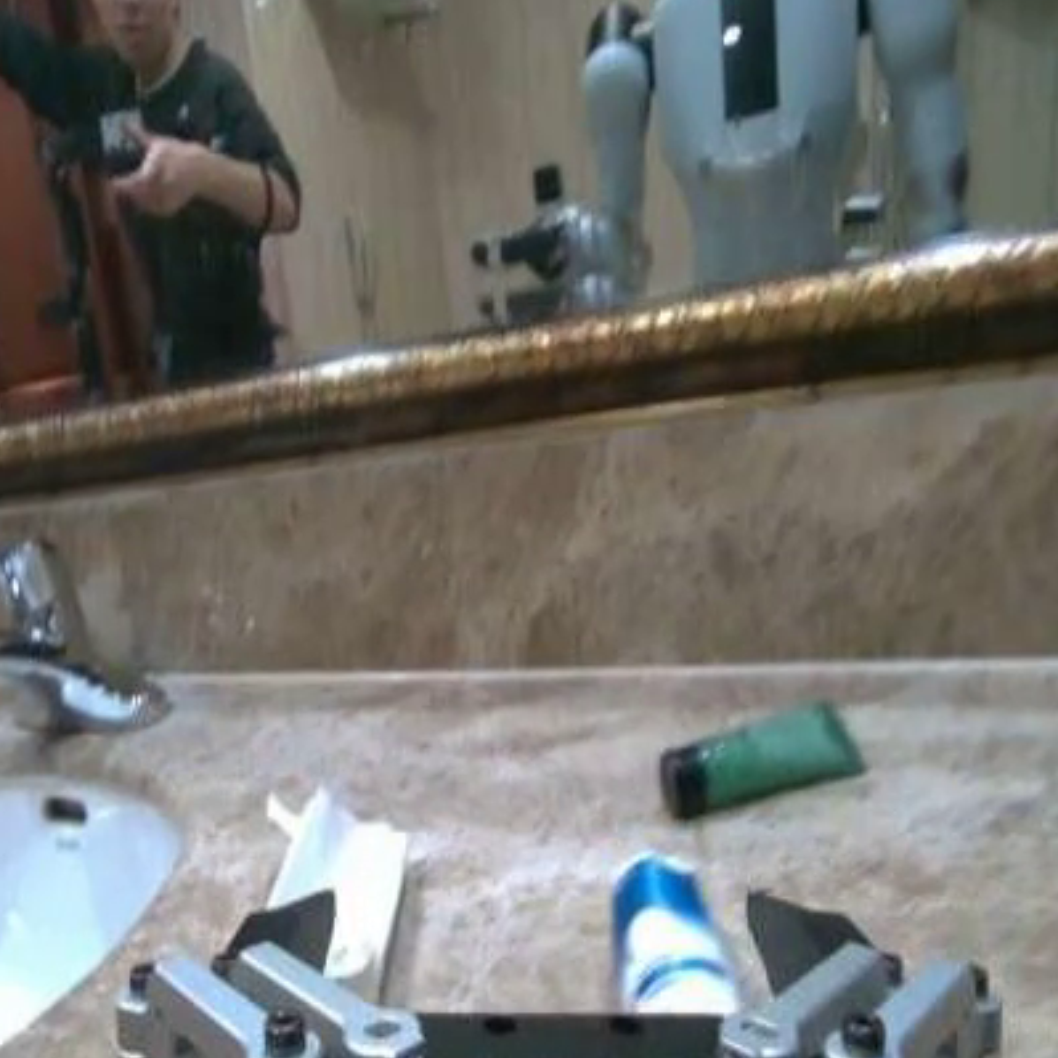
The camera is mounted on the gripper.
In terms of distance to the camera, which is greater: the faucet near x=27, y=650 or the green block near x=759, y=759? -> The faucet.
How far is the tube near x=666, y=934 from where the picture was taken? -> 293 millimeters.
